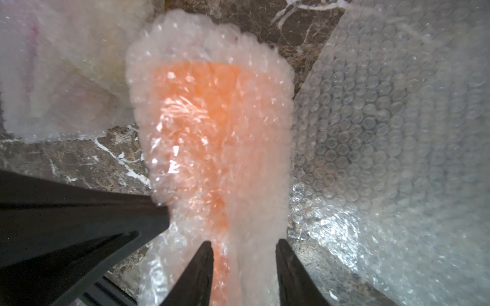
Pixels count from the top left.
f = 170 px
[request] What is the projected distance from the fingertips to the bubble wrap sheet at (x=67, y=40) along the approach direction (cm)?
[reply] About 8.3 cm along the axis.
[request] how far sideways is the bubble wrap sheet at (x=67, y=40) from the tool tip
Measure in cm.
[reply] 13.2 cm left or so.
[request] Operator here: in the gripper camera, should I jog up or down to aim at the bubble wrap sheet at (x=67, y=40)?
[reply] Nudge it up.
